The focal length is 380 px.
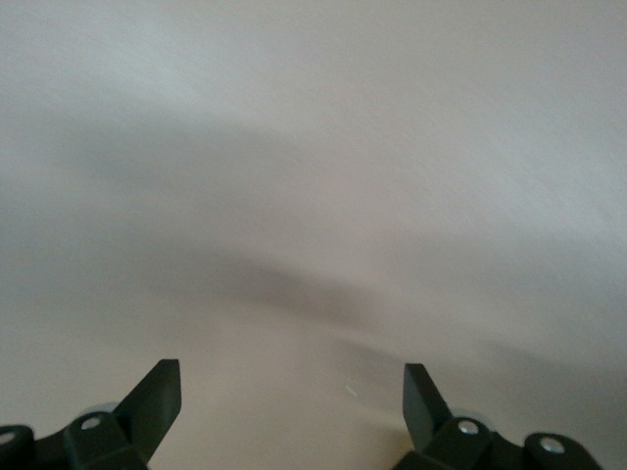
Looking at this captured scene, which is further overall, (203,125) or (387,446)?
(387,446)

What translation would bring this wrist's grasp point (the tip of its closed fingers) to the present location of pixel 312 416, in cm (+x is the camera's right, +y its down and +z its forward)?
(0.7, 5.4, 8.3)

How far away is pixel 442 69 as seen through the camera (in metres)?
0.20

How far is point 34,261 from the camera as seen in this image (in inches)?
9.87

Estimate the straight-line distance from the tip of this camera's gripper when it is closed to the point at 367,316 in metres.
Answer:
0.08

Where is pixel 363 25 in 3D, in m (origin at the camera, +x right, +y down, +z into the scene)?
(0.025, -0.113, 0.200)

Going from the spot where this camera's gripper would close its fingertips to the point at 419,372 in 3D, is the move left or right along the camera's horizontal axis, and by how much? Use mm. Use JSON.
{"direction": "right", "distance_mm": 49}

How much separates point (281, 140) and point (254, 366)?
0.14 m

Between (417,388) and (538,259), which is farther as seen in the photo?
(538,259)

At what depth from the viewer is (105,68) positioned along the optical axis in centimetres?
22.1

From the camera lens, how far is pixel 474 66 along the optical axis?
0.20 metres

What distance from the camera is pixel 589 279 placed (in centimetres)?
21.0

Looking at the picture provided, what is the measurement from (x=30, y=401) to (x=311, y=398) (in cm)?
20.6

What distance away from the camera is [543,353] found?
0.723 feet

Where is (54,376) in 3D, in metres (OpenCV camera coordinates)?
(-0.185, 0.097, 0.266)

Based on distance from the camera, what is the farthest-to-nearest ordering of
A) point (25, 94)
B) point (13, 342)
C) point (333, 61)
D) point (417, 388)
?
point (13, 342) → point (25, 94) → point (333, 61) → point (417, 388)

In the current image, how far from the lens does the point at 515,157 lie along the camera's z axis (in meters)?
0.20

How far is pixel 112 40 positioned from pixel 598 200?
0.28 m

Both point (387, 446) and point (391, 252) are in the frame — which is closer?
point (391, 252)

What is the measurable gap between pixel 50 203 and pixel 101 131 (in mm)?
60

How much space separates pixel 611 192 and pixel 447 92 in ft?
0.34

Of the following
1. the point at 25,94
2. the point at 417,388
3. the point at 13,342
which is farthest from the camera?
the point at 13,342

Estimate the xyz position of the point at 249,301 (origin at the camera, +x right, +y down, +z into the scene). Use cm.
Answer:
(-4.2, 3.9, 23.7)

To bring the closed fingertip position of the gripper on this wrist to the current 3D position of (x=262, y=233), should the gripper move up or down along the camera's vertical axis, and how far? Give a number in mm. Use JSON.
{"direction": "up", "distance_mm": 66}

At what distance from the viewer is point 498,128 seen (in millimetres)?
201

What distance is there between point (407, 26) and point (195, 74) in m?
0.12

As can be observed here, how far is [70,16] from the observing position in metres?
0.22
